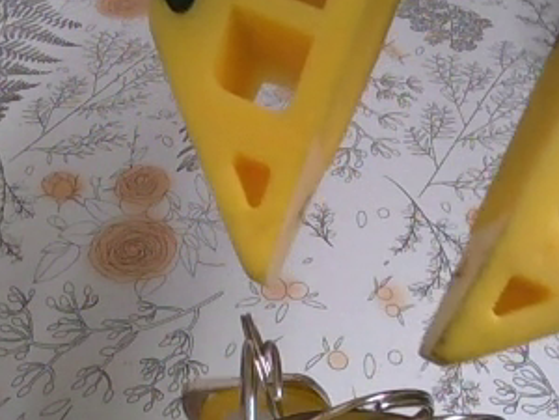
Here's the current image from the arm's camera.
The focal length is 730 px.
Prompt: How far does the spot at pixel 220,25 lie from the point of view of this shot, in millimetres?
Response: The spot at pixel 220,25 is at a depth of 88mm.

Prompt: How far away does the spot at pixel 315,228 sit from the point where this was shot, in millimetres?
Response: The estimated depth of the spot at pixel 315,228 from the camera is 333mm.

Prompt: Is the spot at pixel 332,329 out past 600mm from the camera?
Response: no

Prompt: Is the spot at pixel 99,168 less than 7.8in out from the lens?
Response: no

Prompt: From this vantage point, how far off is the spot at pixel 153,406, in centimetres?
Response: Measured from the camera, the spot at pixel 153,406 is 26.5cm away.

